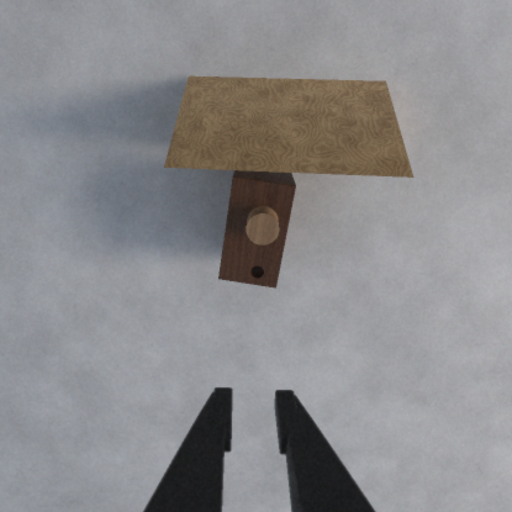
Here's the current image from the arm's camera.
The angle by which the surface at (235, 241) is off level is 0 deg.
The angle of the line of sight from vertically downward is 20 deg.
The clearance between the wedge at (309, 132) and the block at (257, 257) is 0.4 inches.
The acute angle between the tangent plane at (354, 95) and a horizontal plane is 61 deg.
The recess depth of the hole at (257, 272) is 0.4 inches.
